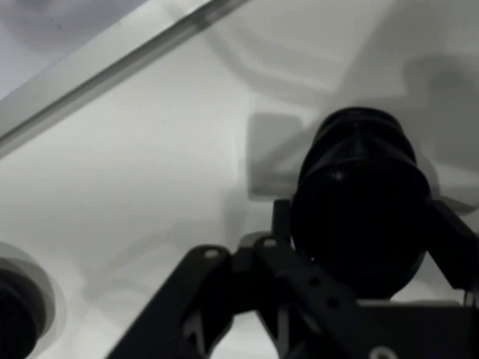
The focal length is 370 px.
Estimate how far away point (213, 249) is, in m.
0.117
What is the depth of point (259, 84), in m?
0.159
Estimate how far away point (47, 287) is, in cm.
20.7
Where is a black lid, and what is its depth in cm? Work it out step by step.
Location: (362, 184)
Opposite edges: (295, 193), (425, 211)
Apparent size = √((425 − 295)² + (211 − 193)²) = 131 px
Actual size ≈ 5.0 cm
Depth = focal length × actual size ÷ apparent size = 370 × 5.0 ÷ 131 = 14.1 cm
